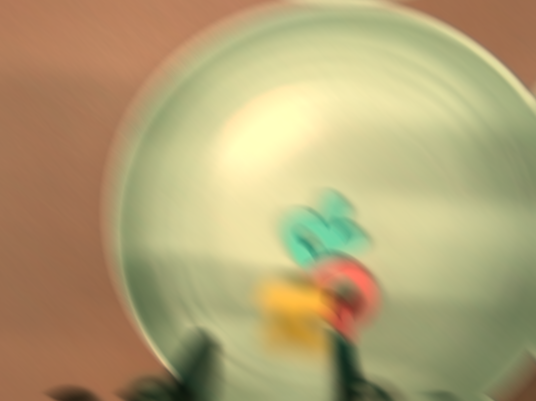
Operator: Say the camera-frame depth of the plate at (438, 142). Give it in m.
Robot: 0.182 m.
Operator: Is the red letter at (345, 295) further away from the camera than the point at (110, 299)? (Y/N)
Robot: N
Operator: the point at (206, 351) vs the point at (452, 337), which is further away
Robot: The point at (452, 337) is further.
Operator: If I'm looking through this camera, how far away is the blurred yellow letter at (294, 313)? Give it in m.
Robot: 0.202 m or so.
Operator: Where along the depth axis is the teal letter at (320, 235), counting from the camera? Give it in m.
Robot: The teal letter at (320, 235) sits about 0.195 m away.
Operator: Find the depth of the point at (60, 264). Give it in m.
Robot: It's roughly 0.240 m from the lens.
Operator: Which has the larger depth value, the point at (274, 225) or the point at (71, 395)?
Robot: The point at (274, 225), by depth.
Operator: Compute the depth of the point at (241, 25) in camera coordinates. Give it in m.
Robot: The point at (241, 25) sits about 0.170 m away.
